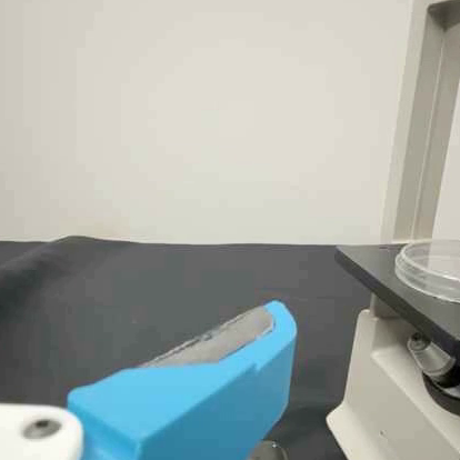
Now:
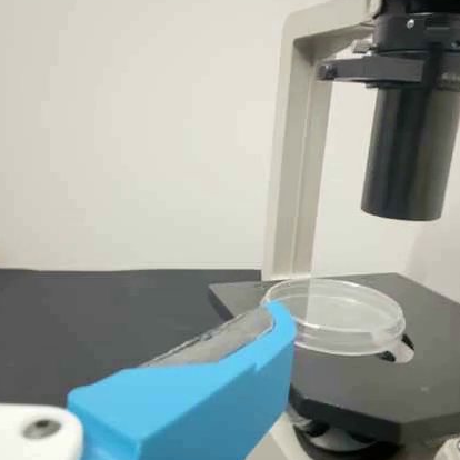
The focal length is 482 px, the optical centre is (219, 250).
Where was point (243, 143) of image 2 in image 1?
[341, 118]
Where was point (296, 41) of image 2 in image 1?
[430, 7]
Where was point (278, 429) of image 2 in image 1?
[406, 380]
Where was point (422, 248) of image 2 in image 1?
out of view
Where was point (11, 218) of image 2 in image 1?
[120, 194]
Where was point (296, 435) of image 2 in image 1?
[426, 386]
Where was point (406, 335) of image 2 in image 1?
out of view
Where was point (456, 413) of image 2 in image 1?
out of view
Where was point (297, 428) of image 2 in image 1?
[428, 378]
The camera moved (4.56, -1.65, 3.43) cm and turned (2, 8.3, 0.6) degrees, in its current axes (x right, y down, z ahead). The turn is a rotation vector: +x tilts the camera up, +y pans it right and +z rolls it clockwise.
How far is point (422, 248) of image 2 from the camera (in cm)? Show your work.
In image 1: out of view, so can't triangulate
Depth by eye ≈ 50.8 cm
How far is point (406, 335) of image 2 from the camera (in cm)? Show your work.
In image 1: out of view, so can't triangulate
Depth by eye ≈ 30.9 cm
